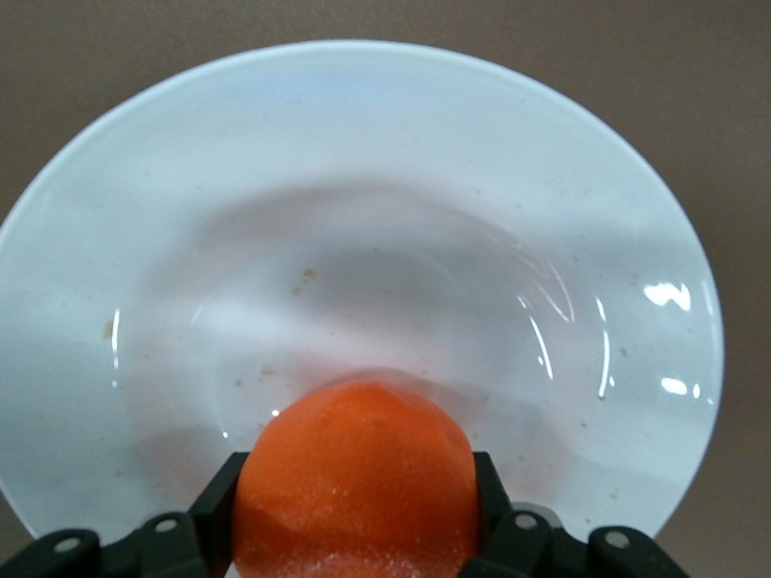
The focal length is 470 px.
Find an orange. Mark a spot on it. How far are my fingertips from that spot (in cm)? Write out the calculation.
Where the fingertips would meet: pixel (360, 470), depth ≈ 16.4 cm
Orange: pixel (357, 482), depth ≈ 11.9 cm
Ahead = object depth − fingertip depth = 11.9 − 16.4 = -4.5 cm
Right of the fingertips ≈ 0.2 cm
Down from the fingertips ≈ -1.4 cm
Distance = √(ahead² + right² + down²) = √((-4.5)² + 0.2² + (-1.4)²) = 4.7 cm
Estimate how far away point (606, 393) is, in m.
0.162
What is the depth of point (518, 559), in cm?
9.5
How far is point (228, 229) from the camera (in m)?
0.144
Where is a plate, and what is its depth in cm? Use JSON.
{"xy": [293, 219], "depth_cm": 14.5}
